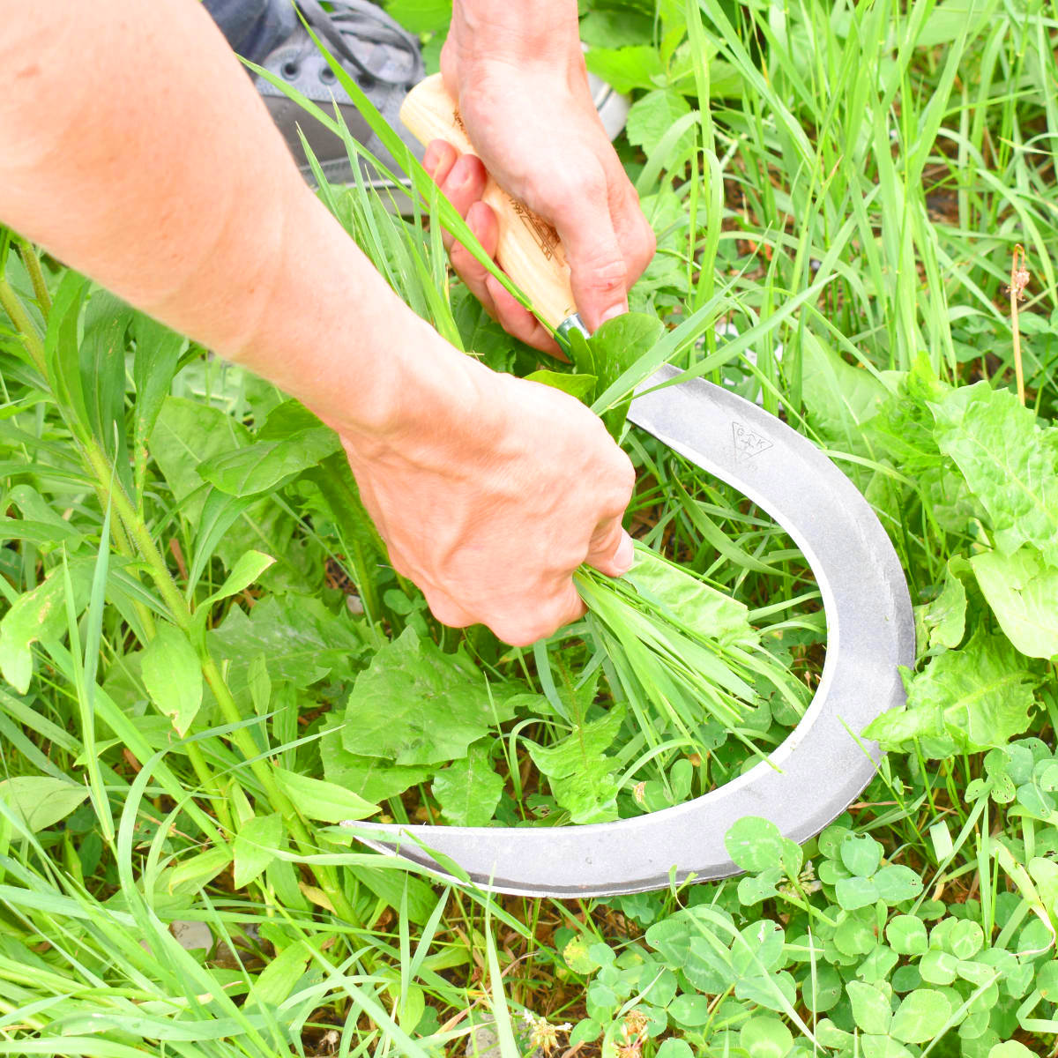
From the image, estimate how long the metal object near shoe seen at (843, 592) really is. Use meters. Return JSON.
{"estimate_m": 0.414}
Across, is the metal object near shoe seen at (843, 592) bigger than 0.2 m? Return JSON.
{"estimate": true}
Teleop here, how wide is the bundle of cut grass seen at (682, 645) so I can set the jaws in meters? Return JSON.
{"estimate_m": 0.073}
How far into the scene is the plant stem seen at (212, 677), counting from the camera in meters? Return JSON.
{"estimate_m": 0.655}
